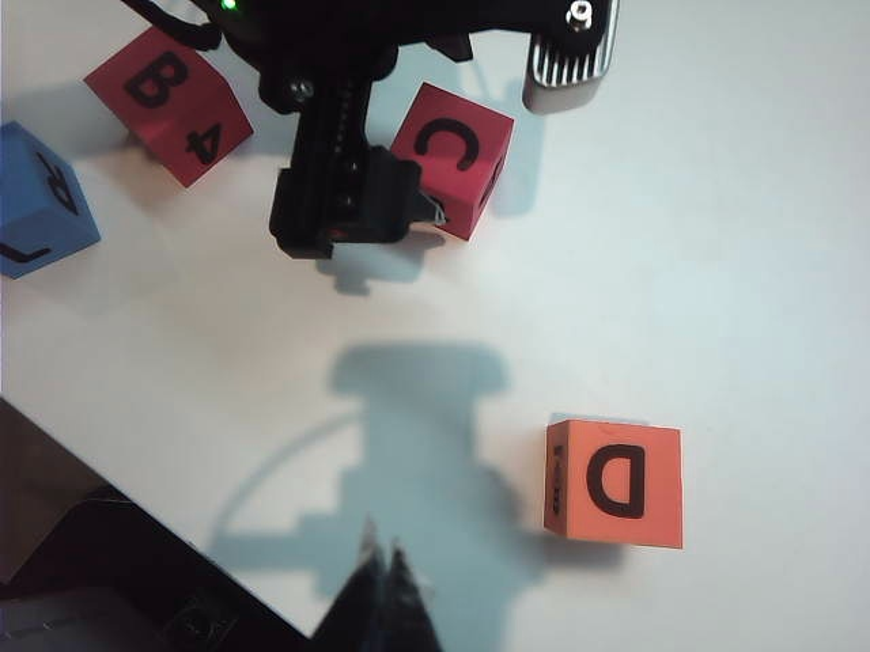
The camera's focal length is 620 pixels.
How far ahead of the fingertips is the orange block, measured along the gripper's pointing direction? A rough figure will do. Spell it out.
Five inches

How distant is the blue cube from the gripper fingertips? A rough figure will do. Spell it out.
Eleven inches

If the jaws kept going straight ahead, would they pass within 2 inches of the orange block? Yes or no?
No

